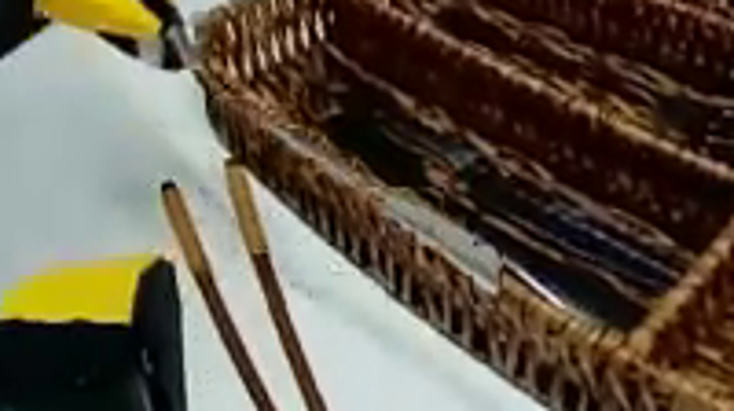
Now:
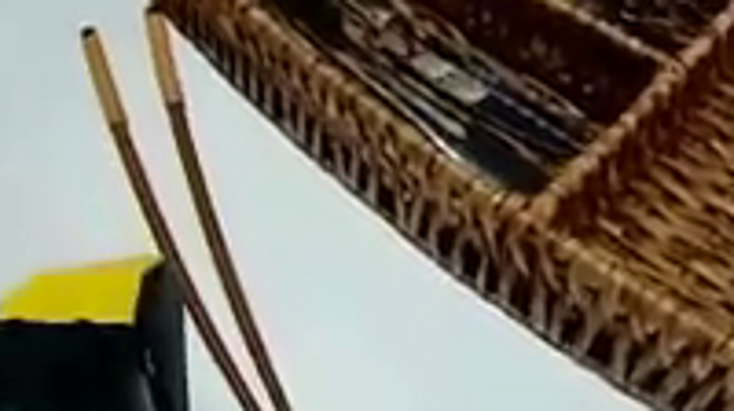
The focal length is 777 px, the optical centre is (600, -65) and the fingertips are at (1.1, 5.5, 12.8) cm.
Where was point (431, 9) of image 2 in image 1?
[513, 148]
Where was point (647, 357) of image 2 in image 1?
out of view
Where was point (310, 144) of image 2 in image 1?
[400, 292]
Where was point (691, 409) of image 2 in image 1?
out of view
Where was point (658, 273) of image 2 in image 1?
out of view
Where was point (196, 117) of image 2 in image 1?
[283, 268]
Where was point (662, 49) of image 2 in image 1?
out of view
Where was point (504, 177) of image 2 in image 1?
[600, 314]
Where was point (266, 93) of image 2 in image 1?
[352, 242]
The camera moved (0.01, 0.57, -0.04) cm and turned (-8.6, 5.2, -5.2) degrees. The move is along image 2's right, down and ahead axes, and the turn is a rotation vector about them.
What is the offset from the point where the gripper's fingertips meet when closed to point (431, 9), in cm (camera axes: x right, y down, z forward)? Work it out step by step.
Match in image 1: (513, 148)
Lens distortion: small
Without the rotation = (513, 148) rotated by (8.6, -5.2, 5.2) degrees = (431, 17)
Disparity in y = 17 - 9 = 8 px, too small to triangulate
Depth by eye: about 31.9 cm
Right of the camera: about -7.1 cm
Down from the camera: about 3.1 cm
From the fingertips = (right, down, depth) - fingertips = (-7.1, 3.1, 31.9) - (1.1, 5.5, 12.8) = (-8.2, -2.4, 19.1) cm
Between the fingers? no
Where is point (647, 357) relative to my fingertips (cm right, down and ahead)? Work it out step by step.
Match in image 1: out of view, so can't triangulate
Depth by eye: about 18.8 cm
Right of the camera: about 1.3 cm
Down from the camera: about 11.5 cm
From the fingertips = (right, down, depth) - fingertips = (1.3, 11.5, 18.8) - (1.1, 5.5, 12.8) = (0.2, 6.0, 6.0) cm
Between the fingers? no
